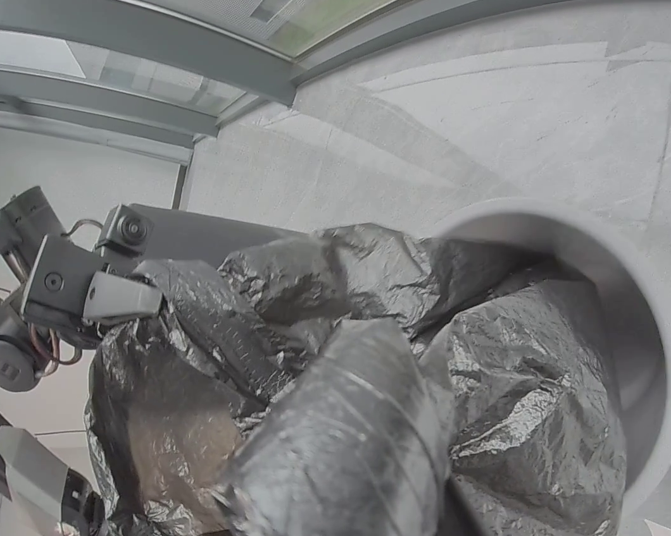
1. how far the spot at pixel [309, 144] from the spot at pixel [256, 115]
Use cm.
About 74.3 cm.
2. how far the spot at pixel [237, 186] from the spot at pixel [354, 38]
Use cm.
About 101.7 cm.
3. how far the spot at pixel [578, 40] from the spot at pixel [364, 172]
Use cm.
About 49.3 cm.
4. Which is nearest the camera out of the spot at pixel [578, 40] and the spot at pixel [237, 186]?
The spot at pixel [578, 40].
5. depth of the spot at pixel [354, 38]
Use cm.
About 77.3 cm.
